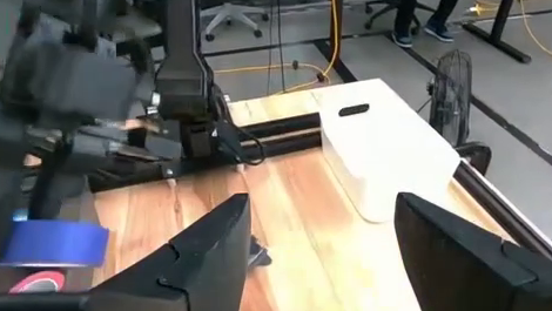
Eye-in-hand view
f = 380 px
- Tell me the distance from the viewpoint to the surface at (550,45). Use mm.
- The camera is 2805mm from the surface at (550,45).
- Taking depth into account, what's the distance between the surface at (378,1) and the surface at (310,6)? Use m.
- My estimate is 0.625m.
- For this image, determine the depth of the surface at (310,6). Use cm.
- Close to 350.5cm.
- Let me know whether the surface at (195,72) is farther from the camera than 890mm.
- no
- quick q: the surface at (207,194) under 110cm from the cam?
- yes
